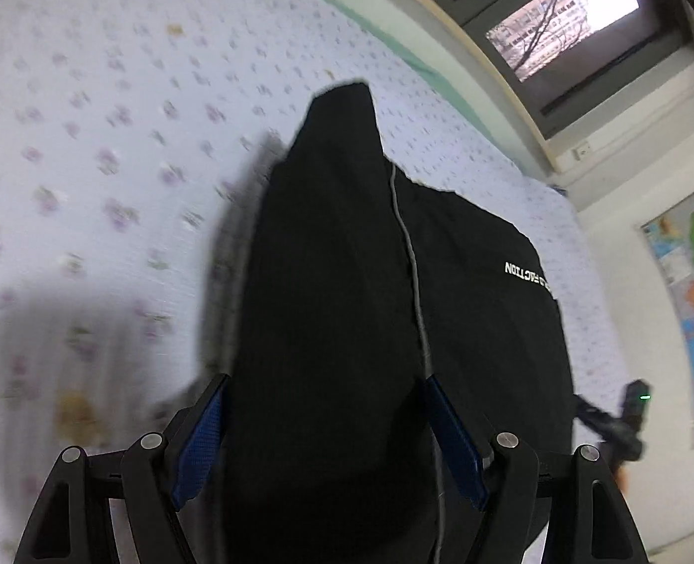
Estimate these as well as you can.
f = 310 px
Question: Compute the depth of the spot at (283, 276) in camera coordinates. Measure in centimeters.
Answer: approximately 11.8 centimeters

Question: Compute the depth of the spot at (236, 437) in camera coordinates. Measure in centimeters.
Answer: approximately 8.9 centimeters

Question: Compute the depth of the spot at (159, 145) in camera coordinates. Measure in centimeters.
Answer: approximately 13.9 centimeters

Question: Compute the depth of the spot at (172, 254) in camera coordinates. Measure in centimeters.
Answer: approximately 12.6 centimeters

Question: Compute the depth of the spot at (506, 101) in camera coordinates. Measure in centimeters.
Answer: approximately 74.5 centimeters

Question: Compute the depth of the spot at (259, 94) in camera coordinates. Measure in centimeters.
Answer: approximately 22.1 centimeters

